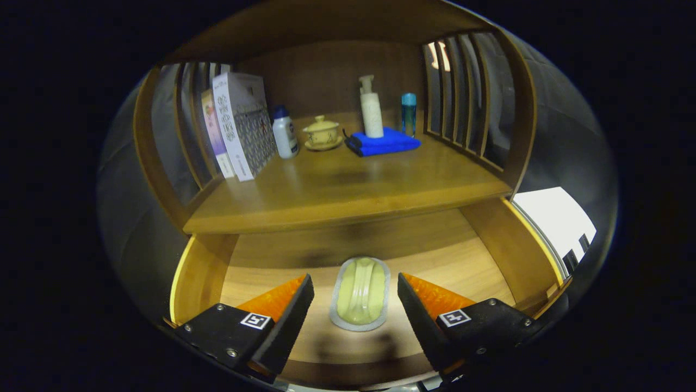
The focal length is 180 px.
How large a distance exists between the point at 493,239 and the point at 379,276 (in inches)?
8.36

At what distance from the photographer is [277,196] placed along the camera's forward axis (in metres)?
0.235

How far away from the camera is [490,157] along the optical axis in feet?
0.814

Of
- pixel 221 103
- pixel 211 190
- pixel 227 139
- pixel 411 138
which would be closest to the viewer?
pixel 221 103

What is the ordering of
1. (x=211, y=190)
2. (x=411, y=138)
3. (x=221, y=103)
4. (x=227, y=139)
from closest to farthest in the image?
(x=221, y=103) < (x=227, y=139) < (x=211, y=190) < (x=411, y=138)

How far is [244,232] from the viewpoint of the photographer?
0.190 m

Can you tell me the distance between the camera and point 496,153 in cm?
22.9

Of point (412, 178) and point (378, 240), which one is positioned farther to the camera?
point (378, 240)

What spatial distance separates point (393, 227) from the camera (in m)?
0.325

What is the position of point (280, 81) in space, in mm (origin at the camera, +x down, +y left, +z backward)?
(-356, 187, -321)

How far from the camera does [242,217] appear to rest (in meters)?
0.203

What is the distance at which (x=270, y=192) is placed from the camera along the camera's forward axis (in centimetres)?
24.6

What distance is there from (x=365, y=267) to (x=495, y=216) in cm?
23.5

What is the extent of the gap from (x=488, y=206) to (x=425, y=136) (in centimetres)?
29.4

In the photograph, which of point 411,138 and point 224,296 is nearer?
point 224,296

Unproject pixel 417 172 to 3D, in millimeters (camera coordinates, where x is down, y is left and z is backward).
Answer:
(-54, -100, -262)

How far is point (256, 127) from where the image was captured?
0.295m

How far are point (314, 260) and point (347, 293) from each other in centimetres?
9.2

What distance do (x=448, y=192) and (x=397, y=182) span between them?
0.237ft

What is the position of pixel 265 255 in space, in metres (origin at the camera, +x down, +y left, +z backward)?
(0.109, 0.161, -0.287)

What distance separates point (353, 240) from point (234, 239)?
24.5 cm

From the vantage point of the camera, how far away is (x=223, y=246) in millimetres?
259
